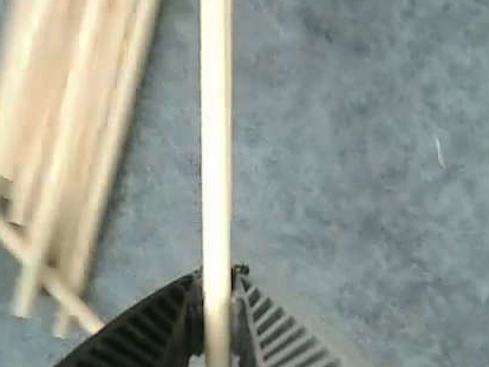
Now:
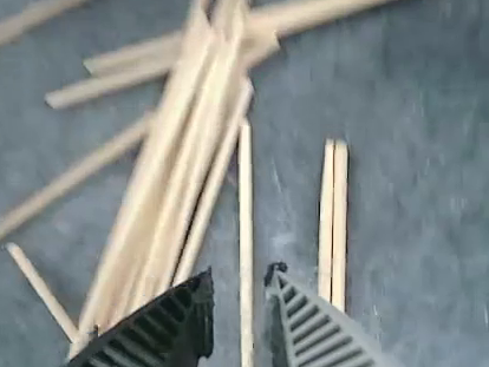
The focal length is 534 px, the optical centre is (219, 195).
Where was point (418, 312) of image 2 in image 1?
out of view
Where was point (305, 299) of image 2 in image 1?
on the gripper
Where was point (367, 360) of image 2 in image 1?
on the gripper
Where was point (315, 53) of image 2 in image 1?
out of view
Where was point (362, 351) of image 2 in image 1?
on the gripper
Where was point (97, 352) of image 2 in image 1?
on the gripper
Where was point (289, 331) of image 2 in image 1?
on the gripper
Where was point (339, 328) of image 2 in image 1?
on the gripper
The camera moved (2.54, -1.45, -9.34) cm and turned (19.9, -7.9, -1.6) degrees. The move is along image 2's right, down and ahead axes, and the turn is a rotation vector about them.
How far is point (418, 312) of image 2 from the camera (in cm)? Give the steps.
Same point in image 1: out of view, so can't triangulate
Depth by eye ≈ 23.1 cm
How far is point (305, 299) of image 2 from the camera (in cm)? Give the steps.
Same point in image 1: it moves with the camera, so can't triangulate
Depth by eye ≈ 11.6 cm
